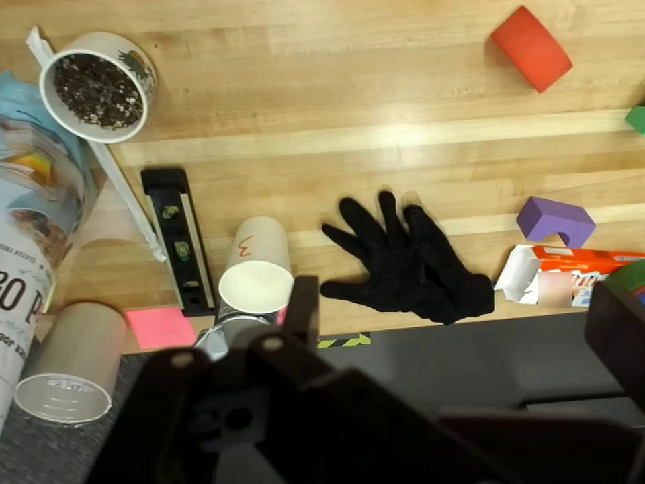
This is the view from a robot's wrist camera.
Input: Can you tell if point [403, 112] is more than 0.2 m away from the camera?
1. No
2. Yes
Output: 2. Yes
Input: quick check: point [589, 374] or point [118, 174] closer to cam?
1. point [589, 374]
2. point [118, 174]
Output: 2. point [118, 174]
Input: which of point [551, 325] and point [246, 173] does the camera see from farther away
1. point [246, 173]
2. point [551, 325]
Output: 2. point [551, 325]
Input: So how far away from us is point [62, 136] in this picture?
1. 0.482 m
2. 0.275 m
Output: 1. 0.482 m
Input: How far do you reckon point [62, 136] is from point [246, 173]?
1. 0.048 m
2. 0.171 m
3. 0.091 m
Output: 2. 0.171 m
Input: What's the z-distance of point [490, 233] from the camera?
1. 1.978 m
2. 1.337 m
3. 0.904 m
4. 0.611 m
Output: 4. 0.611 m
